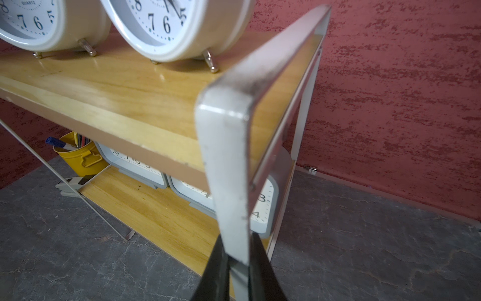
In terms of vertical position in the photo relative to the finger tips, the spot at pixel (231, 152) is further up.
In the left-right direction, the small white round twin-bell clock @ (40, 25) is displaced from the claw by 15.3 cm to the left.
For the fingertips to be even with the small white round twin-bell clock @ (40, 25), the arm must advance 9.1 cm.
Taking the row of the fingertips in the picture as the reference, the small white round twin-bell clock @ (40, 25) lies above it.
